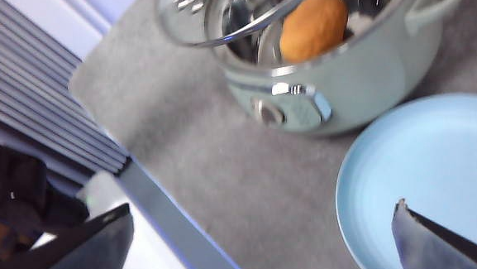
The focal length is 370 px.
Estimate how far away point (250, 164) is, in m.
0.476
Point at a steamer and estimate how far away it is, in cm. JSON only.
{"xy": [356, 67], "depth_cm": 33.5}
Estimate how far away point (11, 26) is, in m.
1.238
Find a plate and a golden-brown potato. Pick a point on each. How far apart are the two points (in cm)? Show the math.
Plate: at (441, 183), depth ≈ 35.6 cm
Golden-brown potato: at (315, 25), depth ≈ 39.2 cm
Difference across the image ≈ 19.8 cm
Depth difference = 39.2 − 35.6 = 3.6 cm
Distance = √(difference across the image² + depth difference²) = √(19.8² + 3.6²) = 20.1 cm
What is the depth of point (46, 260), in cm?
8.8
